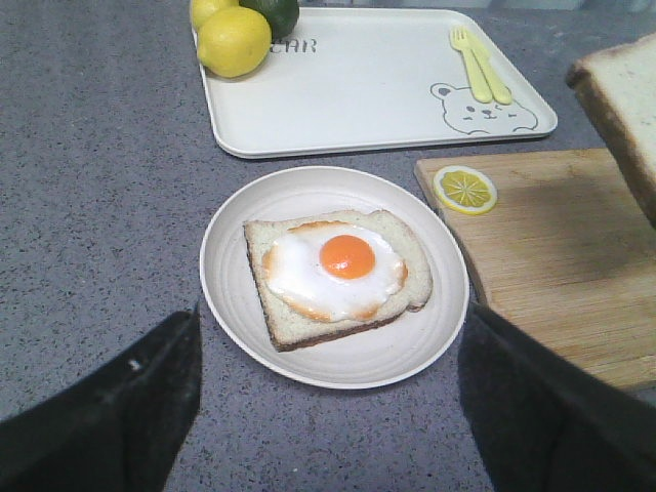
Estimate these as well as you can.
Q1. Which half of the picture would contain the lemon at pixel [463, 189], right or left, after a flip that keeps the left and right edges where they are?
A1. right

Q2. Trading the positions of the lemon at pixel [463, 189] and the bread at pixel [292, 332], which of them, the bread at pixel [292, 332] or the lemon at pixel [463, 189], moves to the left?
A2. the lemon

